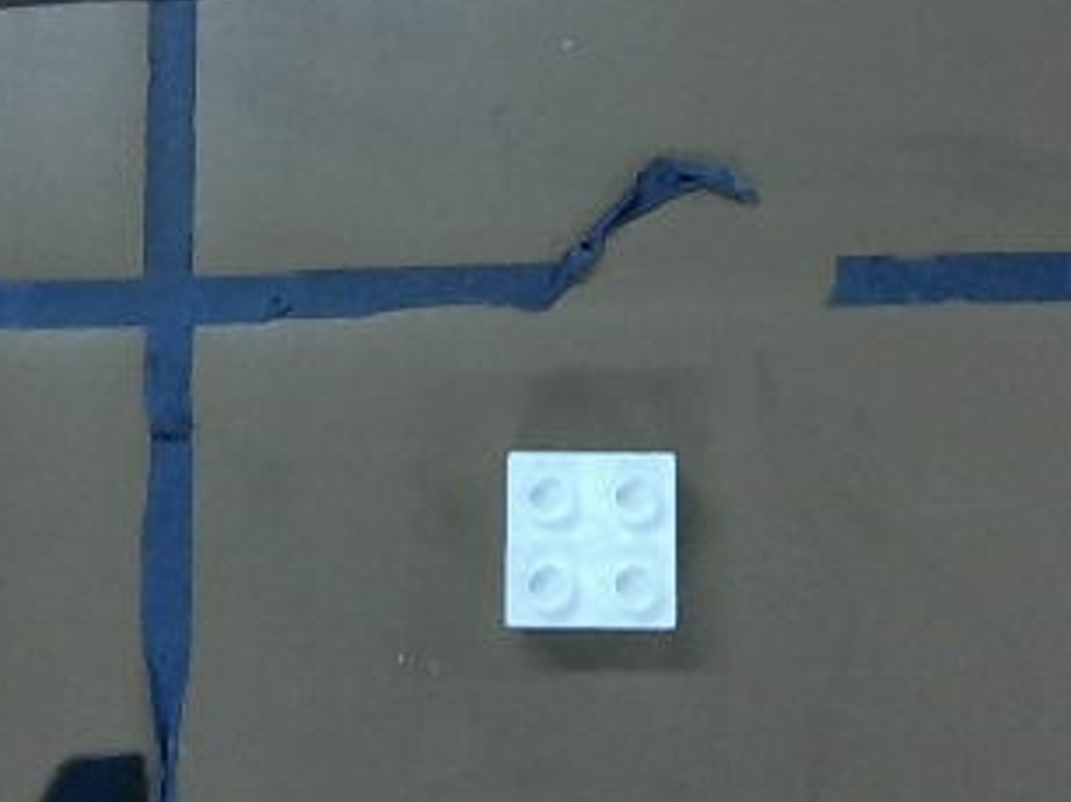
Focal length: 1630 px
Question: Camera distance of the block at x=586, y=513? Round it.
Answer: Looks like 0.30 m.

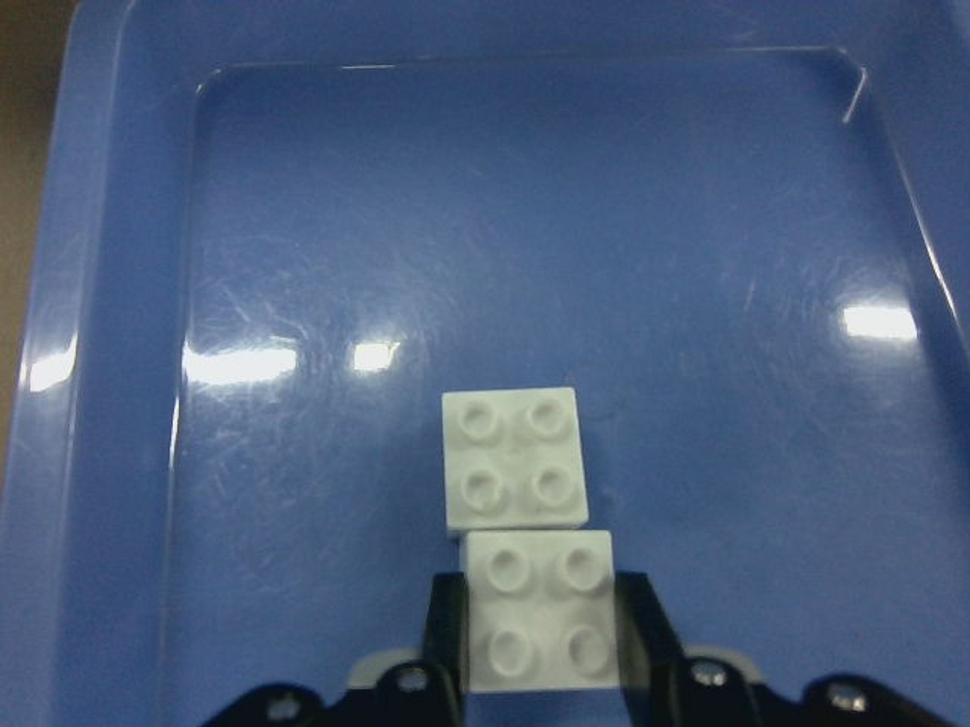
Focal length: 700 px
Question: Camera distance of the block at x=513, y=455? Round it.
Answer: Looks like 0.16 m.

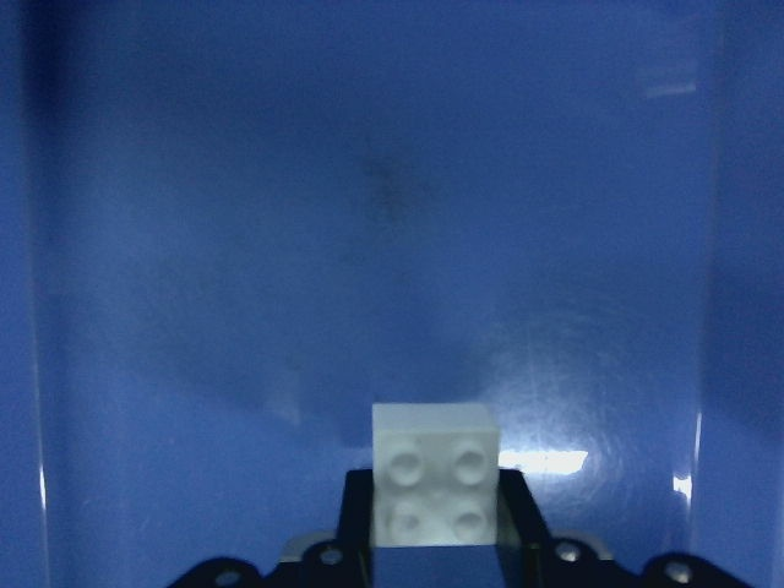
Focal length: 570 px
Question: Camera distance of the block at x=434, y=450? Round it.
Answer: Looks like 0.14 m.

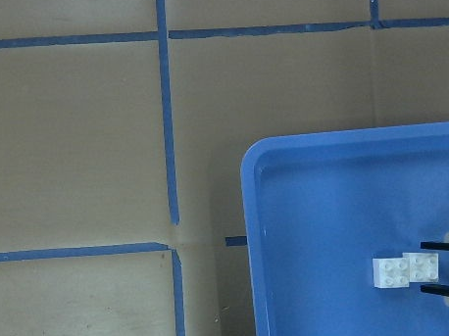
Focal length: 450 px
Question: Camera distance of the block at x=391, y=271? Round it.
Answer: Looks like 0.49 m.

